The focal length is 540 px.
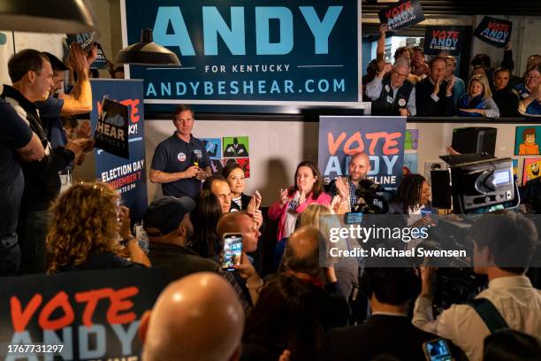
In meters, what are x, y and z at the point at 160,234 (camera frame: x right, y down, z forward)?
(-0.50, 0.24, 2.46)

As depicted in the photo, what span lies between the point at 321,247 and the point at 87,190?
102 cm

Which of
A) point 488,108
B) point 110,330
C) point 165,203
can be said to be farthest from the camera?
point 488,108

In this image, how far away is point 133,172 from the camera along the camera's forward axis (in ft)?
15.9

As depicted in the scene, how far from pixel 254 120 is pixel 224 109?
12.0 inches

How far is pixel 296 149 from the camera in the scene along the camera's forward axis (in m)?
5.21

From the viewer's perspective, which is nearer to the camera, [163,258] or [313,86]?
[163,258]

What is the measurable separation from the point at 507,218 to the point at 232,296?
1847 millimetres

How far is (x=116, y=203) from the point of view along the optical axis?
2219mm

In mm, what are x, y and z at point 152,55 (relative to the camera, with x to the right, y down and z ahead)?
(-891, -945, 4078)

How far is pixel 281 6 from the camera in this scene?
4.95 m

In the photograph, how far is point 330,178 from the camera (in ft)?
15.8

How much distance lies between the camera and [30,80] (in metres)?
2.82

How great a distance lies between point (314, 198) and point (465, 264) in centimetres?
169

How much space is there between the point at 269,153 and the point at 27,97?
2684mm

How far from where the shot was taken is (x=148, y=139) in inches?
205

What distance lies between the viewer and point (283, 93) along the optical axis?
5.14 meters

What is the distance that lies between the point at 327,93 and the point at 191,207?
274cm

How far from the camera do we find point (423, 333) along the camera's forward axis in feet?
6.41

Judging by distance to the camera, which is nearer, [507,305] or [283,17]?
[507,305]

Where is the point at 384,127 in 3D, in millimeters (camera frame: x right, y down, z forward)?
(1029, -473, 4855)

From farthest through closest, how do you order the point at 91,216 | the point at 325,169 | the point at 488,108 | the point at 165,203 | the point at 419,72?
the point at 419,72 → the point at 488,108 → the point at 325,169 → the point at 165,203 → the point at 91,216

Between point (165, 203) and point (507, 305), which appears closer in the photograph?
point (507, 305)
